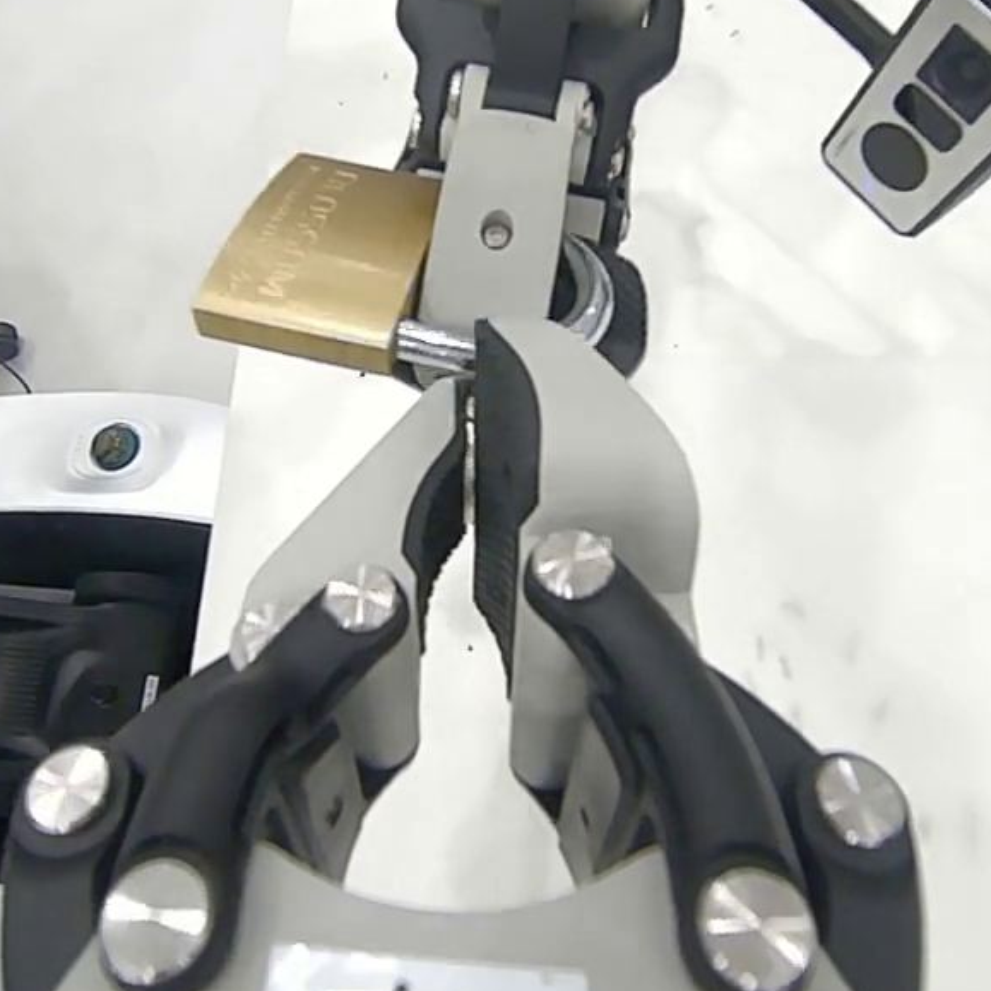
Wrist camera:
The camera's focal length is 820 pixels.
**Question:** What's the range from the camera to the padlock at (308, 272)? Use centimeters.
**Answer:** approx. 14.2 cm

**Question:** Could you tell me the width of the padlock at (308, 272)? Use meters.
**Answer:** approx. 0.035 m

